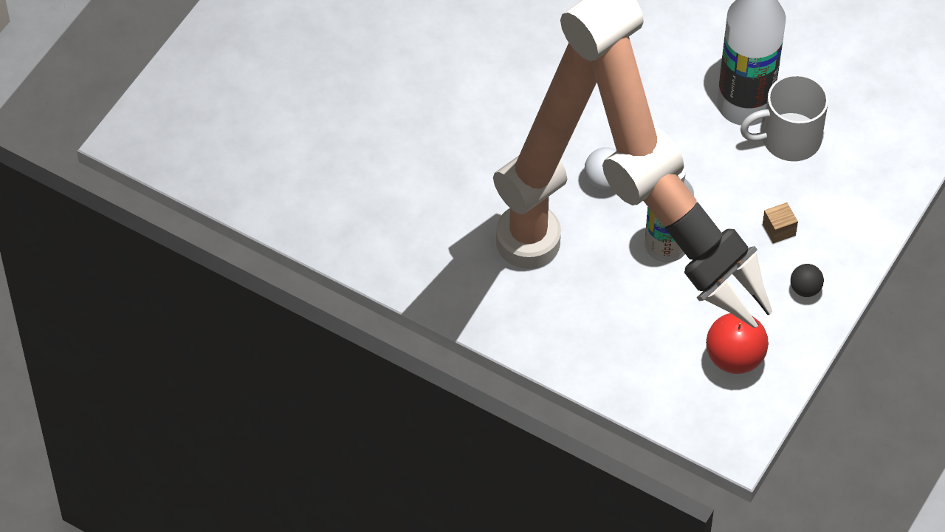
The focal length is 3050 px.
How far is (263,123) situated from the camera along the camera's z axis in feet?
13.35

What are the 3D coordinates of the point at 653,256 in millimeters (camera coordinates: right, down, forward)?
(234, -12, 3950)

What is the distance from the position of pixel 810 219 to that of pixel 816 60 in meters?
0.26

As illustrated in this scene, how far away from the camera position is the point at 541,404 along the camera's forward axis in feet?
15.51

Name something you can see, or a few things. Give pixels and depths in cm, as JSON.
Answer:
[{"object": "ball", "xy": [807, 280], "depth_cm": 388.7}]

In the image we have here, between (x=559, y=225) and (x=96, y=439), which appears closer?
(x=559, y=225)

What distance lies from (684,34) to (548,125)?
0.56m

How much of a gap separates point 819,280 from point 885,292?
972mm

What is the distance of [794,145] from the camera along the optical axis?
4.00 meters

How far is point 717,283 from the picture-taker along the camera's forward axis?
3.52m

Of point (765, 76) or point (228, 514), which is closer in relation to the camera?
point (765, 76)

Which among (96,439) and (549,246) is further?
(96,439)

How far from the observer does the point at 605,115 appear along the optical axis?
4076 mm

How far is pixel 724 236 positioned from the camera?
11.562ft

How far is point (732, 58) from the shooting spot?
3.96 m

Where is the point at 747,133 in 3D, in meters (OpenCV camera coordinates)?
(0.361, -0.174, 4.010)

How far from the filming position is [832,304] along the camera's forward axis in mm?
3913

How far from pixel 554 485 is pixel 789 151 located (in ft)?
2.09
